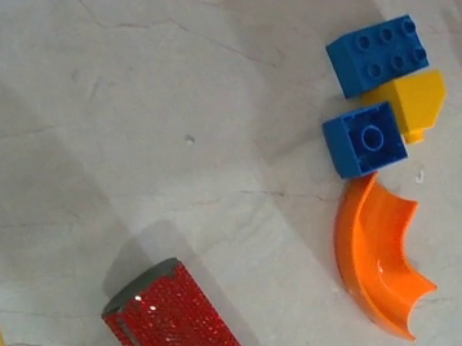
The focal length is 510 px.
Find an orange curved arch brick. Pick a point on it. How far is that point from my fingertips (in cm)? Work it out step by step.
Where the fingertips would meet: pixel (257, 344), depth ≈ 9.3 cm
Orange curved arch brick: pixel (373, 218), depth ≈ 26.2 cm
Ahead = object depth - fingertip depth = 26.2 - 9.3 = 16.9 cm
Right of the fingertips ≈ 6.1 cm
Down from the fingertips ≈ -0.1 cm
Distance = sqrt(ahead^2 + right^2 + down^2) = sqrt(16.9^2 + 6.1^2 + (-0.1)^2) = 18.0 cm
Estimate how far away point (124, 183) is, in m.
0.232
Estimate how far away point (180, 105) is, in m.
0.247
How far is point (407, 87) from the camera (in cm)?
26.0
